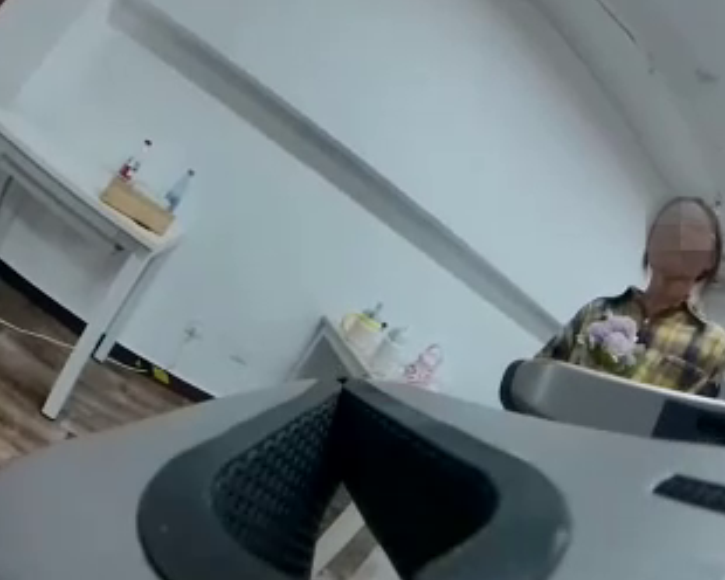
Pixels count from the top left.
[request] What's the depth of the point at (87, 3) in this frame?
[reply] 91.9 cm
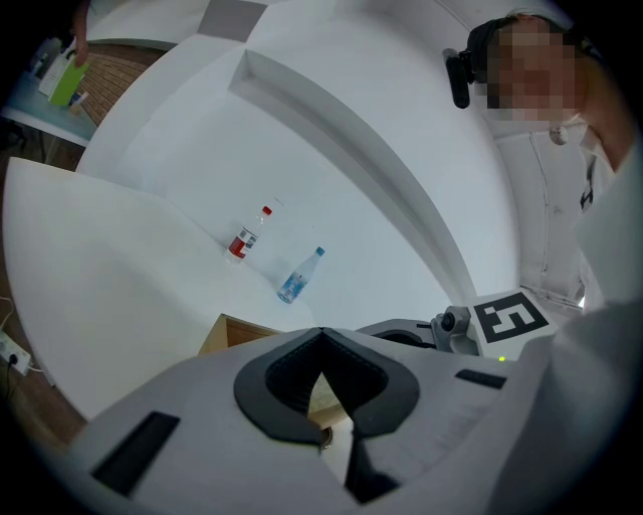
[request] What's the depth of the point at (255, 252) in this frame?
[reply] 59.8 cm
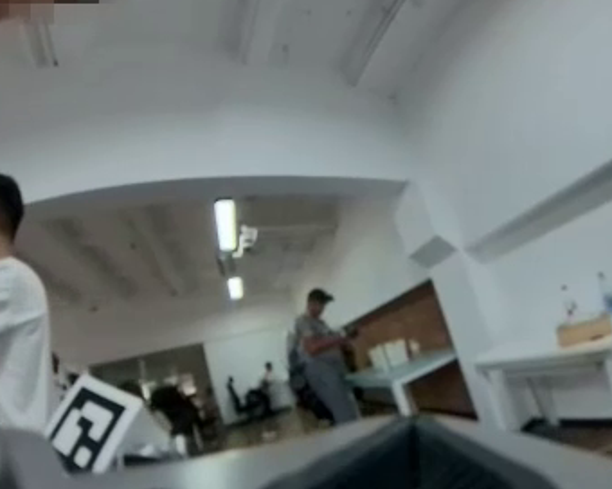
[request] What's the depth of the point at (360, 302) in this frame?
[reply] 353.1 cm
